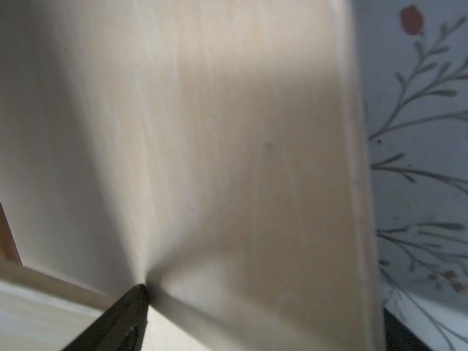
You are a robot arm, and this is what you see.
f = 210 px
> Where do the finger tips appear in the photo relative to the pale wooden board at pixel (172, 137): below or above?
below
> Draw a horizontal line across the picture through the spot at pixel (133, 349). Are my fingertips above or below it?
above
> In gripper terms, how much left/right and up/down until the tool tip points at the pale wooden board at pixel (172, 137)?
left 2.4 centimetres and up 6.9 centimetres
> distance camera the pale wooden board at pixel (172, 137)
6.4 centimetres
